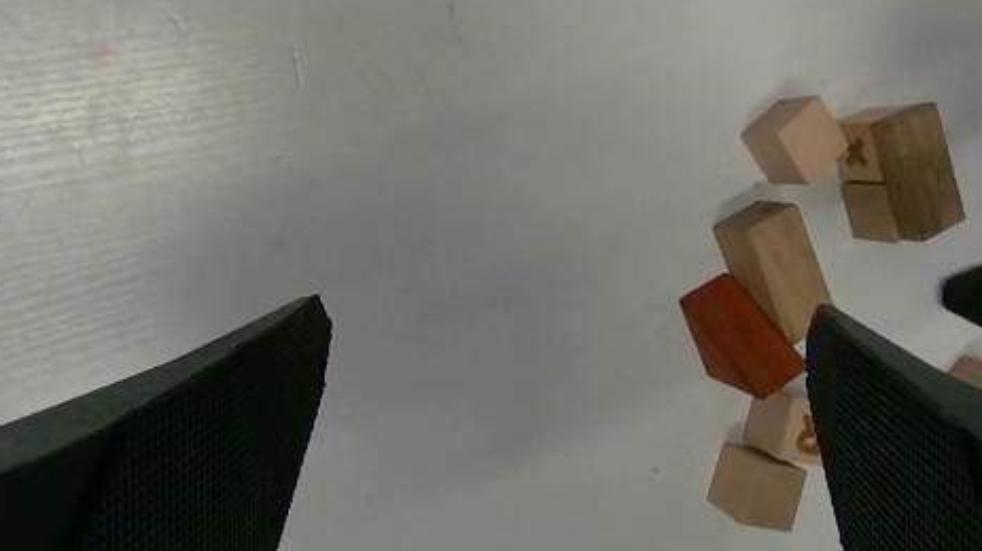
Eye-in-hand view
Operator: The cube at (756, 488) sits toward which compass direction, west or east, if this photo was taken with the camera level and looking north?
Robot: East.
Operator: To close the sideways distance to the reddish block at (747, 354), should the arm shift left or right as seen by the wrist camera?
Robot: Right.
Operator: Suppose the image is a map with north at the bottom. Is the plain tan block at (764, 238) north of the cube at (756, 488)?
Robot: No.
